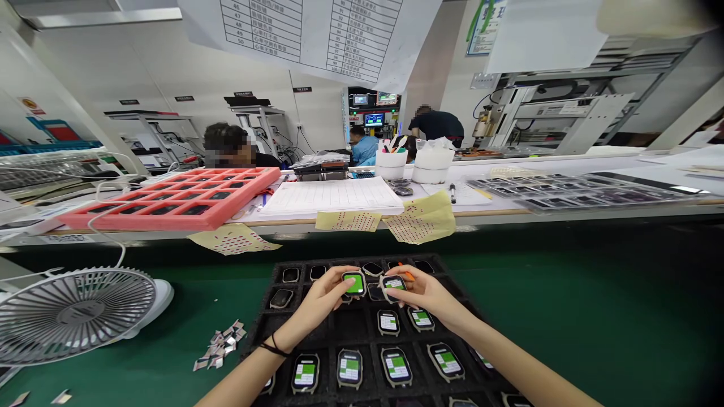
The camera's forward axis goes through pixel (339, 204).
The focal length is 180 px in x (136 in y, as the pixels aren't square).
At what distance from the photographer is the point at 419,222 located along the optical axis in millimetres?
354

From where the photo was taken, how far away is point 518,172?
20.59 inches

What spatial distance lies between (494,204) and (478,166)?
356mm

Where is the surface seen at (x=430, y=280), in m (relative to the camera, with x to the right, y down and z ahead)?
(0.138, 0.152, 0.272)

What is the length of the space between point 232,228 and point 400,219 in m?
0.334

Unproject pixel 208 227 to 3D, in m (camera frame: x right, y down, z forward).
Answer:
(-0.236, 0.054, 0.326)

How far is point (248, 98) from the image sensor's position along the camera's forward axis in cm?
182.6

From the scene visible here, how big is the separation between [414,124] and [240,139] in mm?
1818

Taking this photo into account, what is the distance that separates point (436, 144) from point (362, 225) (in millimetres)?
317

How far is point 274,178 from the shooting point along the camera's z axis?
0.571 meters

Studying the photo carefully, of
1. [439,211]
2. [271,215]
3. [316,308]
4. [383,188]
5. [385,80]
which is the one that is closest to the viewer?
[385,80]

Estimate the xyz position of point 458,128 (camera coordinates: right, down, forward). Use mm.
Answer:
(1178, -995, 1779)

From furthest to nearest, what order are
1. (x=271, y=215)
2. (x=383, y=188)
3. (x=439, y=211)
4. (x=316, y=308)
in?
(x=383, y=188)
(x=271, y=215)
(x=439, y=211)
(x=316, y=308)

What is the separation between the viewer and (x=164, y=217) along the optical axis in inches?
12.62

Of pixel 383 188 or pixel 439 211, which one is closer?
pixel 439 211

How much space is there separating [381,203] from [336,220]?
0.114 meters

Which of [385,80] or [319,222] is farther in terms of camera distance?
[319,222]

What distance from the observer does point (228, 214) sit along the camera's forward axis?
0.368 metres

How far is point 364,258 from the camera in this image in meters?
0.480

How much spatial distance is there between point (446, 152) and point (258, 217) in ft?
1.555

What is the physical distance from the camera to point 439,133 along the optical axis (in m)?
1.747

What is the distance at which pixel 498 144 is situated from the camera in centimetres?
124.8

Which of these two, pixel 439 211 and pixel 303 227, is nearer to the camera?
pixel 439 211
